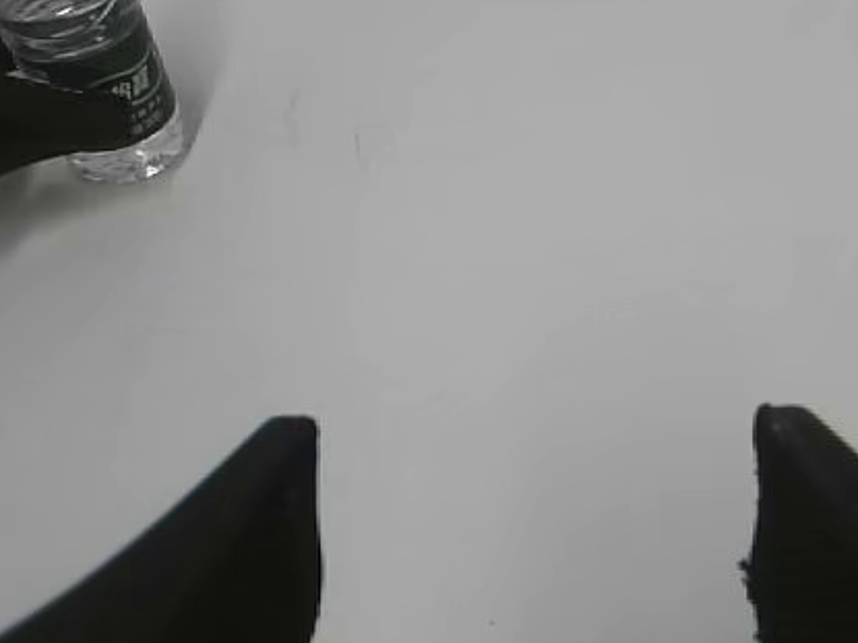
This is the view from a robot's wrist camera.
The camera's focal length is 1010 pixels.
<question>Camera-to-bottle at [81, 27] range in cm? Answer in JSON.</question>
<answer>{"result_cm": 41.5}</answer>
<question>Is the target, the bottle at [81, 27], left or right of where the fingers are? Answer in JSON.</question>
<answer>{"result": "left"}</answer>
